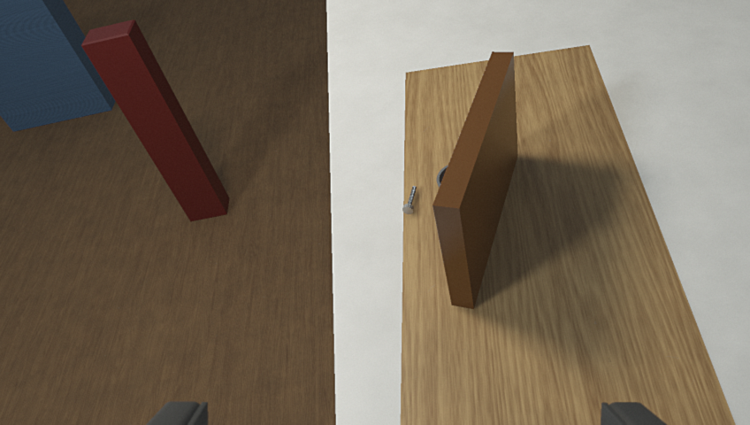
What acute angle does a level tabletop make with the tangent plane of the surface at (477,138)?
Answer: 1 deg
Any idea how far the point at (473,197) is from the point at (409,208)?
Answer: 0.153 meters
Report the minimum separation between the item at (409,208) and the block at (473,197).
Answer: 0.070 meters
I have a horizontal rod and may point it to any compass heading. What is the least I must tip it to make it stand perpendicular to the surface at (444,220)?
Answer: 0 deg
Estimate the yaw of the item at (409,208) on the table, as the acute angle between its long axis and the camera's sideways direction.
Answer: 75 deg
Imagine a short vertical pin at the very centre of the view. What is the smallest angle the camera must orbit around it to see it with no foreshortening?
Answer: 45 deg
